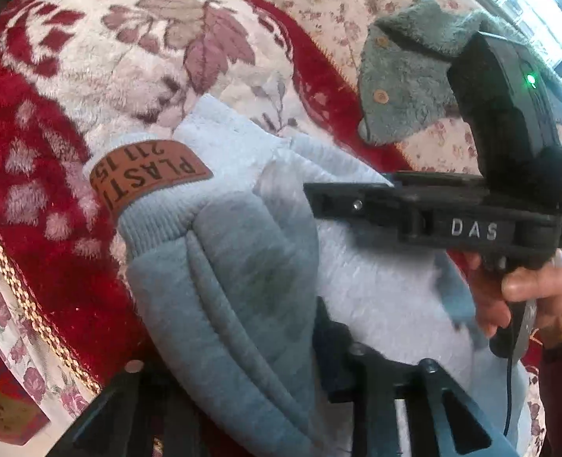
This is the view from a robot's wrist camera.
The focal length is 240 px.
What's the depth of the point at (201,337) in this frame in inches? Just the number.
2.7
Guess how far the grey fuzzy garment at (408,82) is from the lens. Answer in inches. Just the number.
12.8
Estimate the camera's range to the point at (101,381). Answer in inches. Just the number.
3.0
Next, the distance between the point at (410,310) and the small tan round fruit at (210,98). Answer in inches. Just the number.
small tan round fruit not visible
